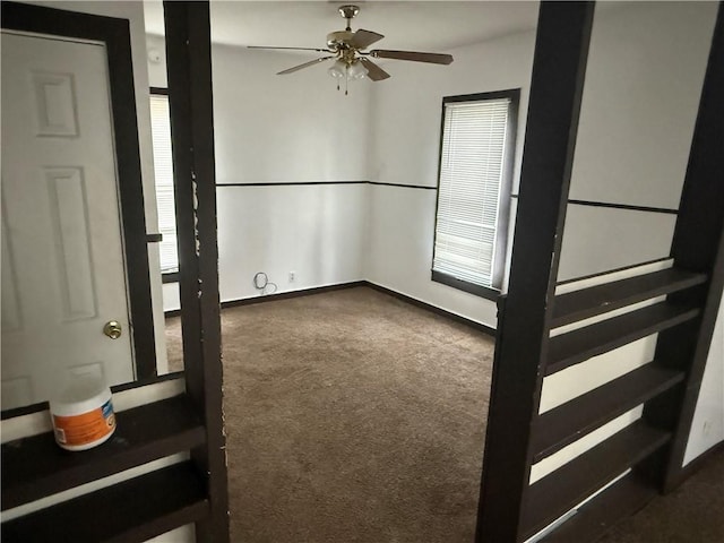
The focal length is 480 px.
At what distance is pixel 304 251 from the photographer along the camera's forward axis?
5156mm

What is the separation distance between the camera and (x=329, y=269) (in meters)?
5.39

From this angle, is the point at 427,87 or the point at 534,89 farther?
the point at 427,87

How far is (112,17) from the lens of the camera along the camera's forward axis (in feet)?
5.55

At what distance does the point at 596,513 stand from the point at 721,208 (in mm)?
1392

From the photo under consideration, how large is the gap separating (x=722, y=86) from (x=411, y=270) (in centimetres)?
336

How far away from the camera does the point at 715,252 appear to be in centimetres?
198

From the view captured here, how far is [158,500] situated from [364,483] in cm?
147

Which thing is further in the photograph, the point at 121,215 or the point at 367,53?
the point at 367,53

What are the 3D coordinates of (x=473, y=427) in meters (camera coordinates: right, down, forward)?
(0.66, 0.92, 2.84)

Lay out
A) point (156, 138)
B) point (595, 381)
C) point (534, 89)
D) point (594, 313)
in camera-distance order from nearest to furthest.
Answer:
point (534, 89) < point (594, 313) < point (595, 381) < point (156, 138)

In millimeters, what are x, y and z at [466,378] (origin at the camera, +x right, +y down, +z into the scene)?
(756, 773, 3457)

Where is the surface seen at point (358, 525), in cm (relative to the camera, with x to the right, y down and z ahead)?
(-2, 111, 208)

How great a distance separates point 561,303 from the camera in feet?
4.96

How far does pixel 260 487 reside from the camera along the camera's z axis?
7.54 ft

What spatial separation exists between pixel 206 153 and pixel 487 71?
355 centimetres

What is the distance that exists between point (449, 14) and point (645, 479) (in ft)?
9.50

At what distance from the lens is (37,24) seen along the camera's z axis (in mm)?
1534

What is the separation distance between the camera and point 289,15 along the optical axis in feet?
10.3

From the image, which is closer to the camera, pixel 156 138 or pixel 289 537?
pixel 289 537

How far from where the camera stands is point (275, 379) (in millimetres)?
3363

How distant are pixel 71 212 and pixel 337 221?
374cm

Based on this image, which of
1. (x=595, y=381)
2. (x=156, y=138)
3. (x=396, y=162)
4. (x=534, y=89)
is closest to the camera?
(x=534, y=89)
